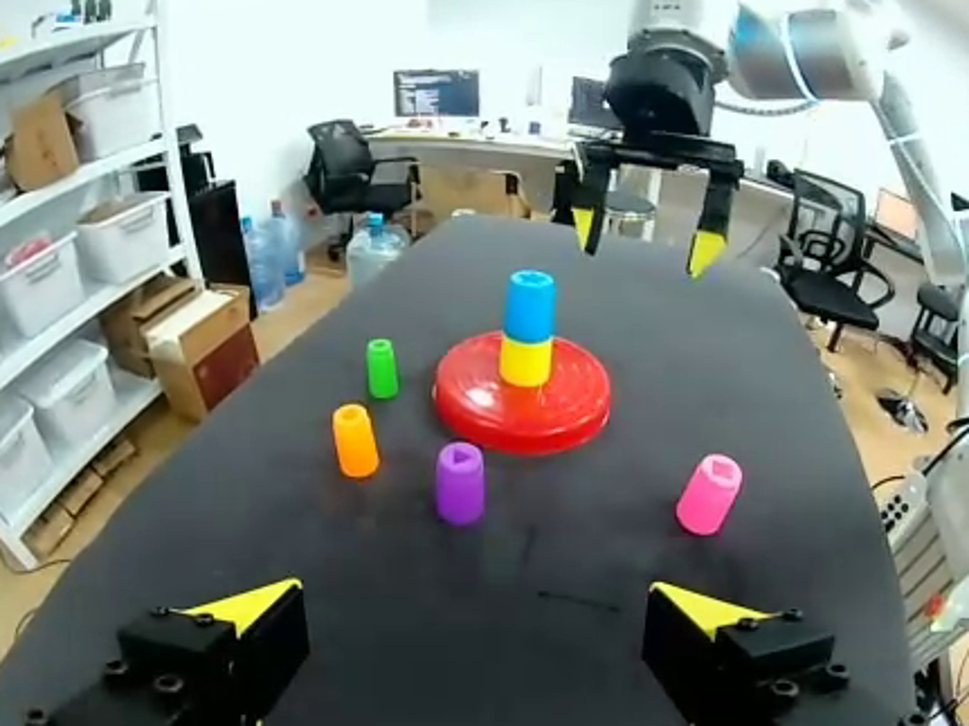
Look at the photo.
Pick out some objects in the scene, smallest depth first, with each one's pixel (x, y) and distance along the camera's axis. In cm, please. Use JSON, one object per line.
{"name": "purple plastic cup", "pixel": [459, 468], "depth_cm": 32.3}
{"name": "pink plastic cup", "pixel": [707, 500], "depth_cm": 32.3}
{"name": "orange plastic cup", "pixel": [354, 439], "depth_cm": 35.9}
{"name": "red round plate", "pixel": [471, 396], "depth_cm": 42.8}
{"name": "white storage bin", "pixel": [120, 239], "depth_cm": 106.1}
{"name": "cardboard box", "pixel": [124, 324], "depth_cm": 132.7}
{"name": "cardboard box", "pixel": [201, 351], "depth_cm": 134.3}
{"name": "black office chair", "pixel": [821, 270], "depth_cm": 189.5}
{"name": "black office chair", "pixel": [340, 169], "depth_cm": 222.4}

